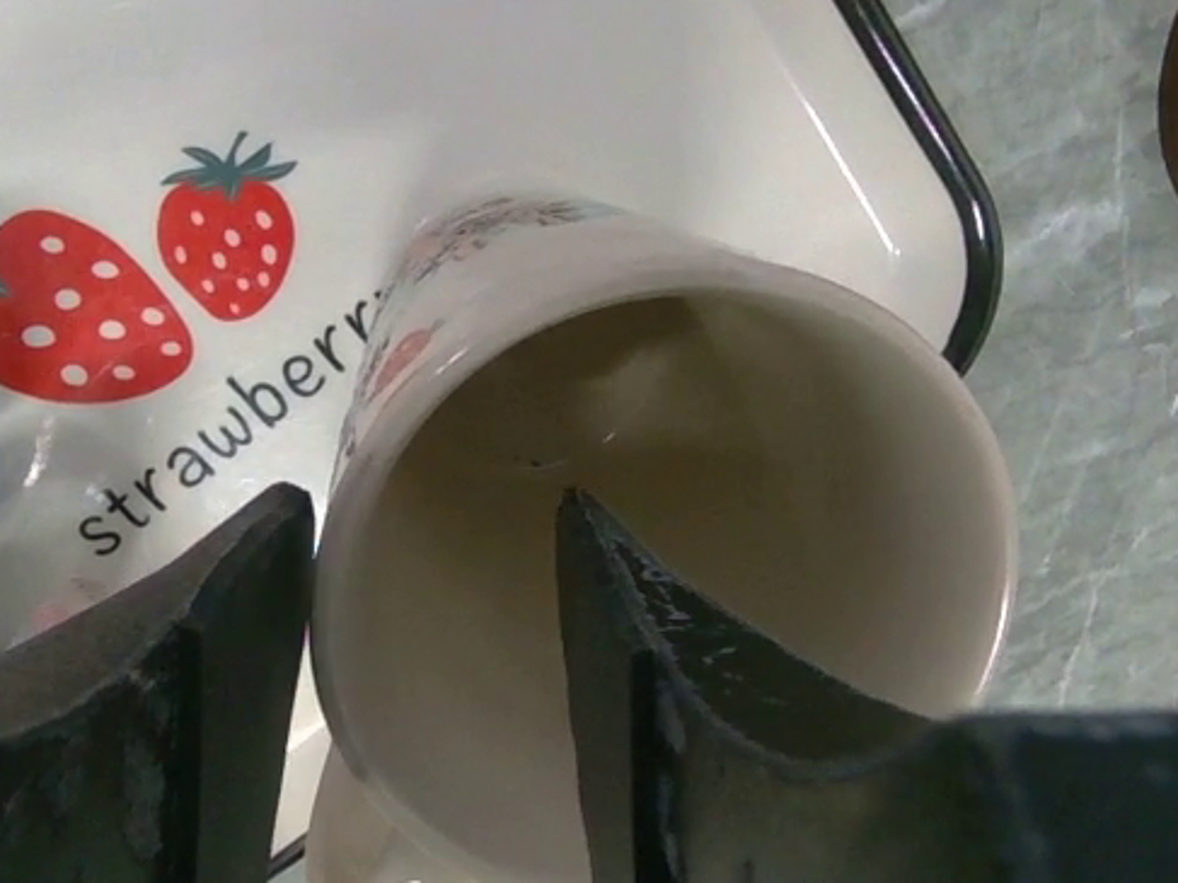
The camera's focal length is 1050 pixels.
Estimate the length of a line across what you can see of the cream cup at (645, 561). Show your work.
Real span ≈ 9.2 cm
Endpoints: (320, 559), (1012, 564)
Span in pixels = √((1012 - 320)² + (564 - 559)²) = 692 px
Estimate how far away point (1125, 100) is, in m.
0.27
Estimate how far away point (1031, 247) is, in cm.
27.6
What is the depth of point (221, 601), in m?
0.10
